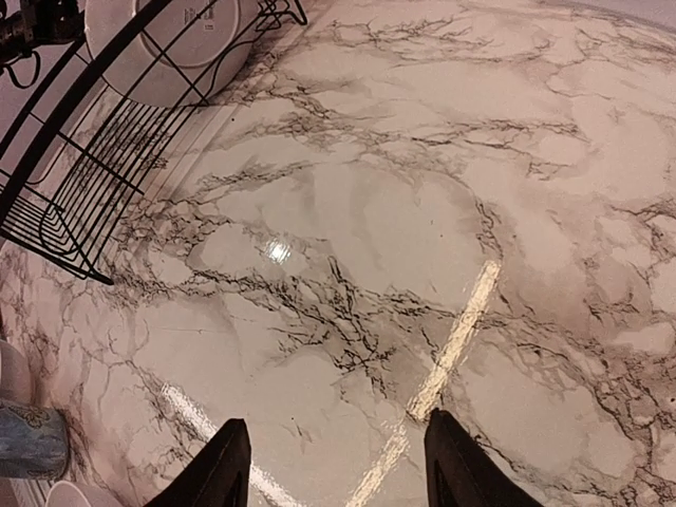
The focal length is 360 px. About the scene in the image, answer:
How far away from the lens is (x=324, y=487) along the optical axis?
0.601ft

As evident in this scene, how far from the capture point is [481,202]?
21.7cm

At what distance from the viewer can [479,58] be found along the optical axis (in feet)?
0.875

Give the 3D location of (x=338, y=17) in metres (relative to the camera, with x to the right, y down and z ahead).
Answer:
(0.010, -0.281, 0.378)

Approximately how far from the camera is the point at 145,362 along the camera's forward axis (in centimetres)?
27.8

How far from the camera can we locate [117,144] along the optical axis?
0.486m

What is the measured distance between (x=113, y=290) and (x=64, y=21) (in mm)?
323

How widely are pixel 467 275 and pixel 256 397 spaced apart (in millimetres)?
155

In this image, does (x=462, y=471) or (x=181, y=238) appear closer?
(x=462, y=471)

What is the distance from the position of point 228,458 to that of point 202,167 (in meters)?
0.327

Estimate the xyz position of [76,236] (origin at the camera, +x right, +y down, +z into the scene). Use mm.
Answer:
(-358, -21, 429)

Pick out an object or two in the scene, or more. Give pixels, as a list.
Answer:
- blue mug (30, 444)

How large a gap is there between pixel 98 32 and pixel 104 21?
0.011 metres

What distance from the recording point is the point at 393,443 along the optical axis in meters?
0.181

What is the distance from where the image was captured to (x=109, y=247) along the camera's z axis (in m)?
0.372

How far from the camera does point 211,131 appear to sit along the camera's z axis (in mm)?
373

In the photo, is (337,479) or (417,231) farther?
(417,231)

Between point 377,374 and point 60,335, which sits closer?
point 377,374
